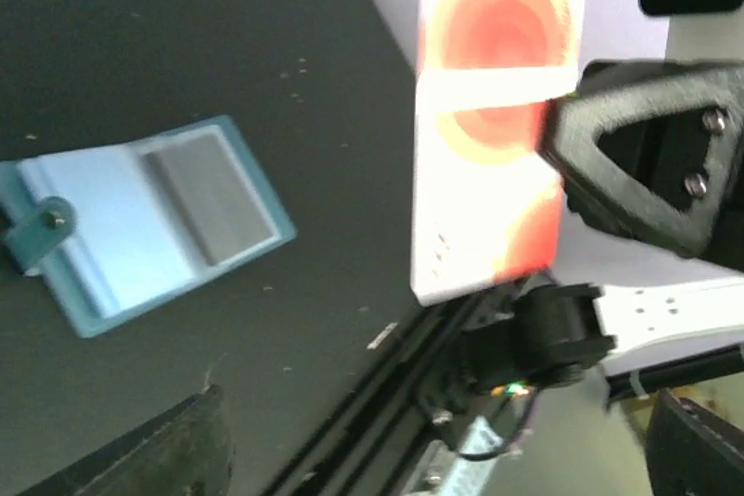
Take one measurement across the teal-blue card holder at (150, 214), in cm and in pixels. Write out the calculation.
Physical span ≈ 10.1 cm
Opposite edges: (107, 145), (179, 294)
Span in the image = sqrt((179 - 107)^2 + (294 - 145)^2) = 165 px
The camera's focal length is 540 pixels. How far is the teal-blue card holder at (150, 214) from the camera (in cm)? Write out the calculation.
Distance = focal length * physical span / span in the image = 540 * 10.1 / 165 = 33.1 cm
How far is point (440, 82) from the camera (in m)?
0.125
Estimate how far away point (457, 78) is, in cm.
12.7
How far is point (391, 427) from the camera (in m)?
0.445
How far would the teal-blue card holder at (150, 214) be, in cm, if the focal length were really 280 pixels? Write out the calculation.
Distance = focal length * physical span / span in the image = 280 * 10.1 / 165 = 17.1 cm
